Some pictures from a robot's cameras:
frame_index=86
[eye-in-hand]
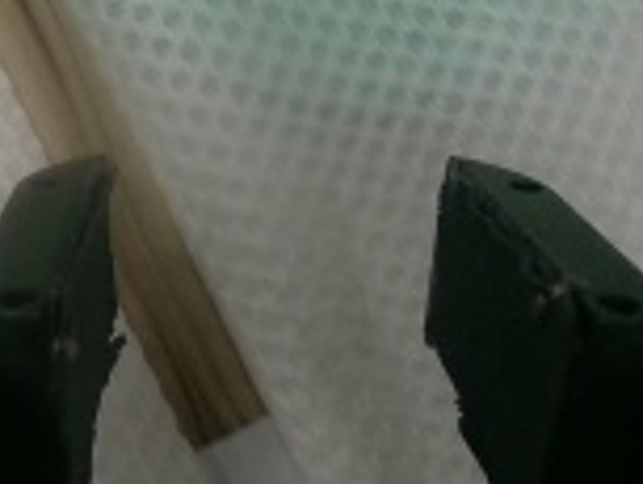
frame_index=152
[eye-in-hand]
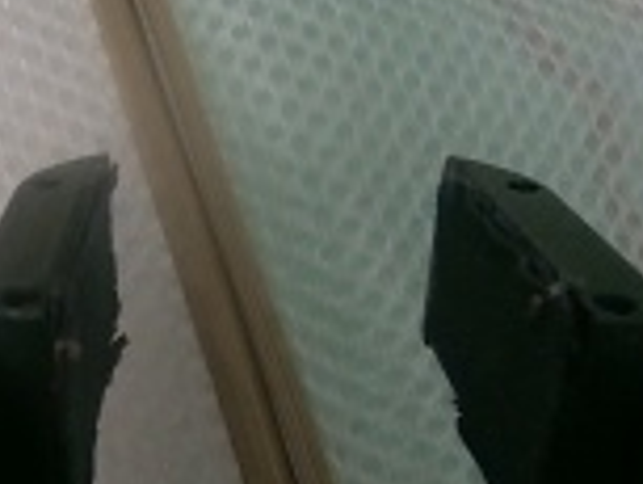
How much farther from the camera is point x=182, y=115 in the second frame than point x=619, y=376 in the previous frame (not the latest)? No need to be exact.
6 cm

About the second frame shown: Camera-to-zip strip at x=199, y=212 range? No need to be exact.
approximately 14 cm

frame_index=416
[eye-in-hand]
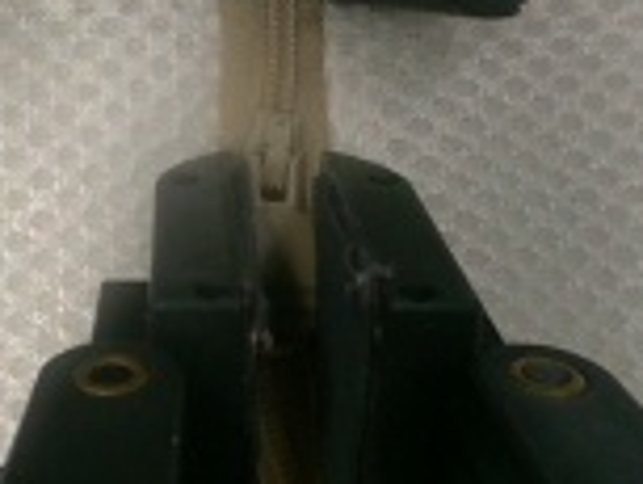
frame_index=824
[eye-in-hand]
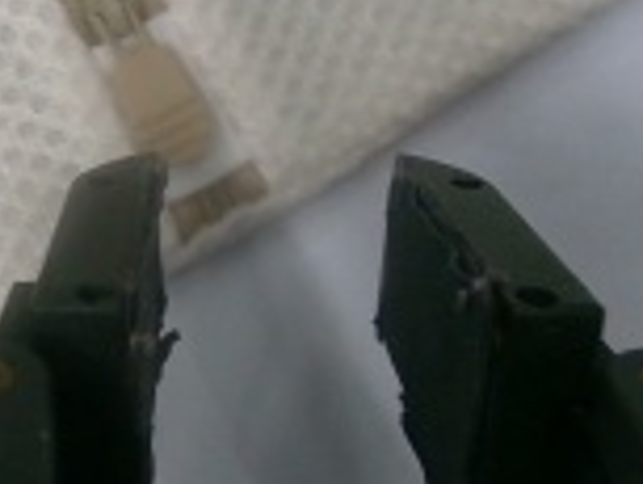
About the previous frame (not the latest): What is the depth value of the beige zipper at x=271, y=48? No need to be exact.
approximately 11 cm

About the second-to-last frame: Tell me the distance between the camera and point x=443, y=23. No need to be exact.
approximately 12 cm

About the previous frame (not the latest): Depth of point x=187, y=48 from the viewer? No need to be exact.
approximately 12 cm

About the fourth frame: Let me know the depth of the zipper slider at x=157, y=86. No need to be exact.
approximately 14 cm

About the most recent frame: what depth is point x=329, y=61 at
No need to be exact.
approximately 14 cm

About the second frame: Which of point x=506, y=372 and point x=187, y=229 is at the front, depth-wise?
point x=506, y=372

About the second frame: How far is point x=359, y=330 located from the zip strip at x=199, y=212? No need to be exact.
approximately 3 cm

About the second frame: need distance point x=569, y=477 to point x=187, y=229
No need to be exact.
approximately 7 cm

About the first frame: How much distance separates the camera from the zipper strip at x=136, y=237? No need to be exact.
approximately 12 cm

